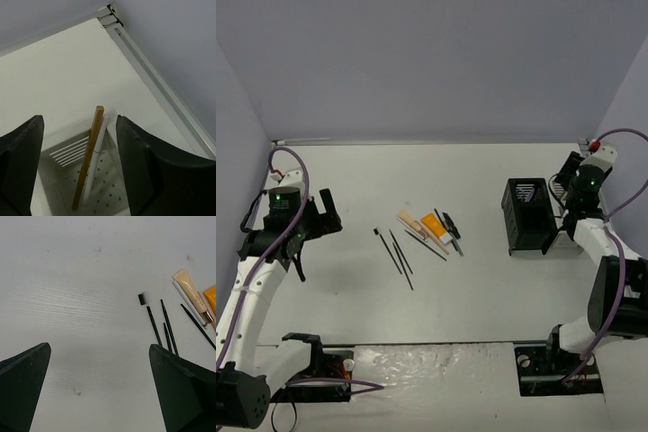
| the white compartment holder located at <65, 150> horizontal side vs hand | Left. |
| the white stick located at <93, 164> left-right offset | 1.4 centimeters to the right. |
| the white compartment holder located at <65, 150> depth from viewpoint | 21.5 centimeters. |
